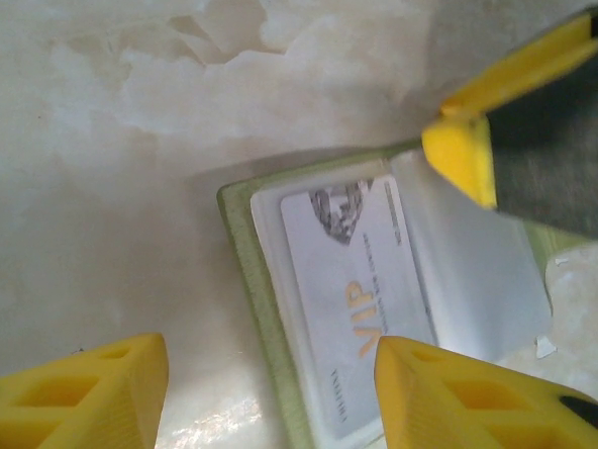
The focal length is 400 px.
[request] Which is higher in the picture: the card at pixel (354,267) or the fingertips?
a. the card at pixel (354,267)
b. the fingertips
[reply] a
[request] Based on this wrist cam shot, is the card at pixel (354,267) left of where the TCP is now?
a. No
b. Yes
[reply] a
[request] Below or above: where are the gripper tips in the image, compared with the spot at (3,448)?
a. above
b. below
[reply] a
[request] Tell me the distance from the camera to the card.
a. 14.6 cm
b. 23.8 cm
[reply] a
